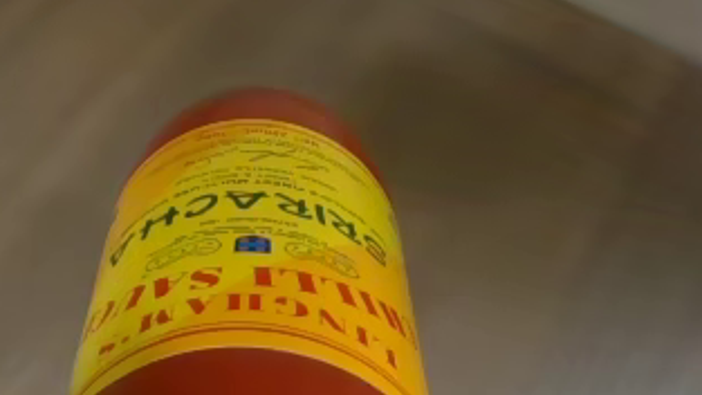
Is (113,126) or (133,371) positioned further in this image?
(113,126)

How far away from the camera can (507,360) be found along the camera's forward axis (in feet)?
0.931

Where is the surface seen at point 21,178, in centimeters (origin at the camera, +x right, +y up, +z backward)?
(-13.8, 0.8, -28.9)

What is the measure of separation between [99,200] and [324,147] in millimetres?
201

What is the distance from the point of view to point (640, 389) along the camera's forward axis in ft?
0.940

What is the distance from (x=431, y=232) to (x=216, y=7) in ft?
0.470

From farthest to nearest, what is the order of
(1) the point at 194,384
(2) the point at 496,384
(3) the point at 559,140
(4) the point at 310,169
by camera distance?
(3) the point at 559,140
(2) the point at 496,384
(4) the point at 310,169
(1) the point at 194,384

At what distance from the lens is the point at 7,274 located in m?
0.272

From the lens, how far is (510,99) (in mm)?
331

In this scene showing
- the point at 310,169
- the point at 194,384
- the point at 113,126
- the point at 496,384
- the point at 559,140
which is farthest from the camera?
the point at 559,140

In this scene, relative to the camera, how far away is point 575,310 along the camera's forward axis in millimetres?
295

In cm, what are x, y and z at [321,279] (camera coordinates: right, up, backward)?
(-0.4, -1.0, -9.2)

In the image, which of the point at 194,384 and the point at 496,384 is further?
the point at 496,384

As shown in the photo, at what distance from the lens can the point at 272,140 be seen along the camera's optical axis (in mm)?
113

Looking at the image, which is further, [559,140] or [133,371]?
[559,140]

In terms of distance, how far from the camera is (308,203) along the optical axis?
103 mm

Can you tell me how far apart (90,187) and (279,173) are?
0.211m

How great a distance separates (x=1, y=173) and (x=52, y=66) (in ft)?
0.185

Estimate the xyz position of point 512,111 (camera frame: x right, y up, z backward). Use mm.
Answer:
(69, 38, -328)

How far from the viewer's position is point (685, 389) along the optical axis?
0.289 metres

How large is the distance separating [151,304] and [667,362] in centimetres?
25.4

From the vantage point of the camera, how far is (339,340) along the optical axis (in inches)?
3.36

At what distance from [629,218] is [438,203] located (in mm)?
77
